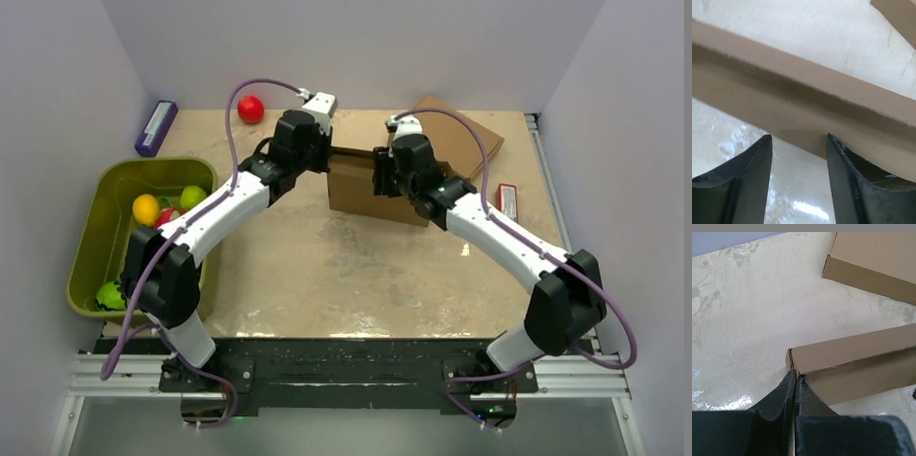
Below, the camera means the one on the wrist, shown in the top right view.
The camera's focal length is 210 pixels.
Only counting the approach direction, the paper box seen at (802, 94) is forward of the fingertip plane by 0.025 m.
